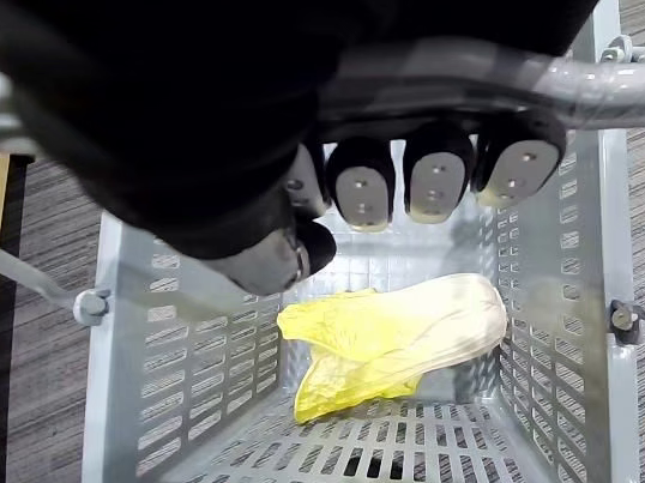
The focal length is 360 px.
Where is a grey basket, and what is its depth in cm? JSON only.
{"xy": [530, 422], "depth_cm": 26.4}
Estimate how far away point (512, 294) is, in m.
0.31
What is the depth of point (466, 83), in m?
0.07
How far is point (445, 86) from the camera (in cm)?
7.1
